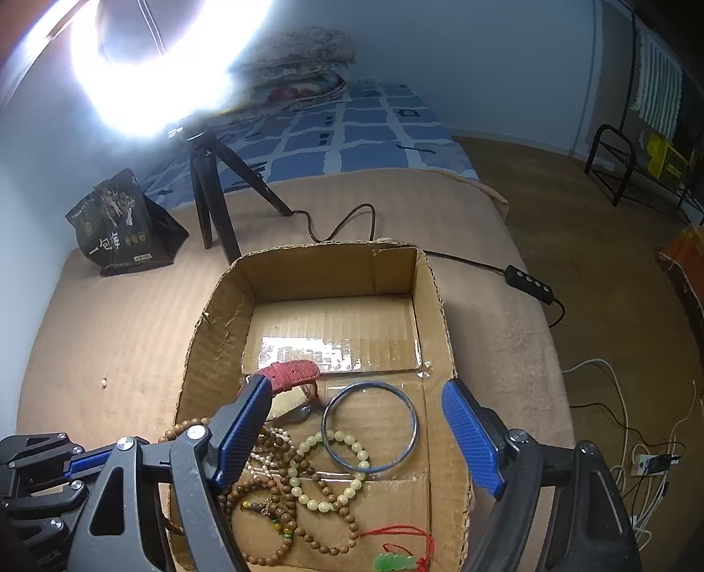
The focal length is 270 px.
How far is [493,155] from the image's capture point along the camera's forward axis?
1.107 m

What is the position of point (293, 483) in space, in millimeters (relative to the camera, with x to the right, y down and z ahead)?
(-44, 127, 160)

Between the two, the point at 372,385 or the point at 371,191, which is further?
the point at 371,191

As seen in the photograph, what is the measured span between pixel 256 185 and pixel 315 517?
34.6 centimetres

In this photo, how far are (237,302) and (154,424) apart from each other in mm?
160

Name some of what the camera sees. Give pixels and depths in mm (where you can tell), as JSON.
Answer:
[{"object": "blue bangle", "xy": [370, 427]}, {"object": "black tripod", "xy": [211, 207], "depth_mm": 240}, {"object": "red watch strap", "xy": [293, 372], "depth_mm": 165}, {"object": "open cardboard box", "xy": [211, 335], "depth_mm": 197}, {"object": "pale bead bracelet", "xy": [328, 471]}, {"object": "small pearl", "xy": [104, 384]}]

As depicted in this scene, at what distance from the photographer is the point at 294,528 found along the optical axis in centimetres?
13.1

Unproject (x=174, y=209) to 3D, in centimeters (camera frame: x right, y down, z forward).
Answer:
(-37.2, -19.9, 44.5)

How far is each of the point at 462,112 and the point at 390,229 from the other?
1398 mm

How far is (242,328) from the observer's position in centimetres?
23.6

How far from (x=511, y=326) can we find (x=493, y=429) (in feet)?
0.621

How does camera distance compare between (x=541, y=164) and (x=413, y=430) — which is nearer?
(x=413, y=430)

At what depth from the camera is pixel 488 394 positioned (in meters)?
0.197

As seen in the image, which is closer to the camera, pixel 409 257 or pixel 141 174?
pixel 409 257

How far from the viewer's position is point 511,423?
180 mm

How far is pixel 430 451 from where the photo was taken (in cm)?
17.0

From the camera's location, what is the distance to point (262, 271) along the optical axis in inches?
9.17

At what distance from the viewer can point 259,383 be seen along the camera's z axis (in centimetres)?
10.4
